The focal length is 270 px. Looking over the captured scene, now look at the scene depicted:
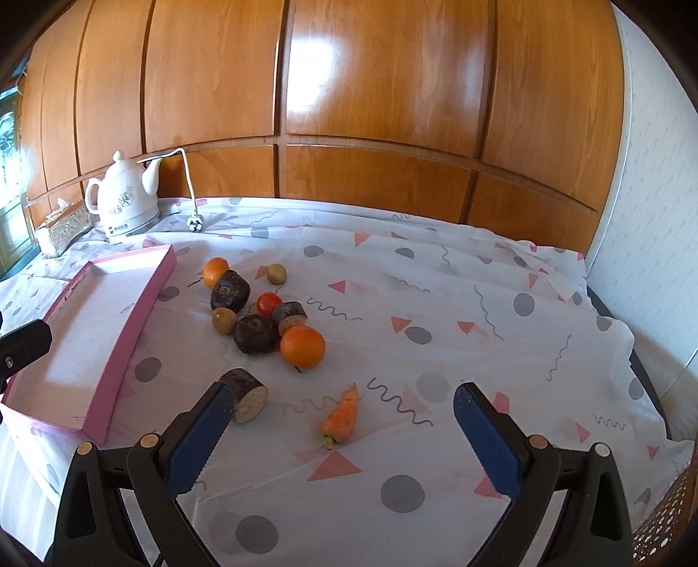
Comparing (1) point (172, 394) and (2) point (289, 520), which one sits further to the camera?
(1) point (172, 394)

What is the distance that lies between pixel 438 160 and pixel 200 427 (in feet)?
1.758

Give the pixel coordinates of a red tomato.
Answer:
(269, 303)

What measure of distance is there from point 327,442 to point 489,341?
0.720 ft

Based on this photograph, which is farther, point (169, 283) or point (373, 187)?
point (373, 187)

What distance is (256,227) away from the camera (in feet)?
1.345

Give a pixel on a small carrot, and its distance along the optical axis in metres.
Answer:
(341, 417), 0.184 metres

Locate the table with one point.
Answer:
[502,279]

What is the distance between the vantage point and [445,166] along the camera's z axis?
0.441 meters

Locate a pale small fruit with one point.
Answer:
(277, 274)

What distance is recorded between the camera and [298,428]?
0.188m

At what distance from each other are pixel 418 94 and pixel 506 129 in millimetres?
184

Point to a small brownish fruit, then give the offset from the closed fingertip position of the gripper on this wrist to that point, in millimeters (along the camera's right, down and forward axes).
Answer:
(224, 321), offset (-119, -20, 118)

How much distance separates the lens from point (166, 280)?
31.3cm

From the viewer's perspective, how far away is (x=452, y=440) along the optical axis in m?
0.184

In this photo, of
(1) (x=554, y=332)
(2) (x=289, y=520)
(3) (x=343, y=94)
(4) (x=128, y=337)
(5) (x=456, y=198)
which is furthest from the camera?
(5) (x=456, y=198)

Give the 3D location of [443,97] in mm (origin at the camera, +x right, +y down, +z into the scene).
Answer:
(183, -377, 356)

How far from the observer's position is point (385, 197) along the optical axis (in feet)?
1.636

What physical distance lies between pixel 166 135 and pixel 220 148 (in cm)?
16.4

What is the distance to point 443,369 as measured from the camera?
24.5cm

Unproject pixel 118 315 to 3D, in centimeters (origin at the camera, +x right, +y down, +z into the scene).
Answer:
(-28.1, 1.3, 24.8)

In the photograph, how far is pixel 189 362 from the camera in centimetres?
22.2
